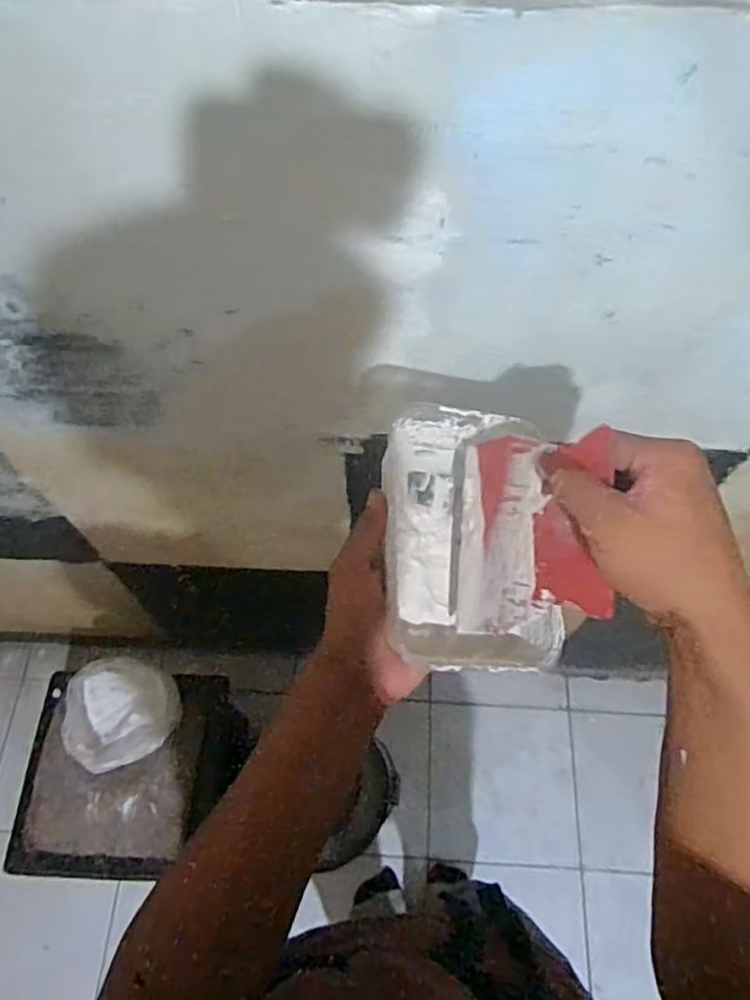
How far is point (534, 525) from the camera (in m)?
0.40
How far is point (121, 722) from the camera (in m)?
0.99
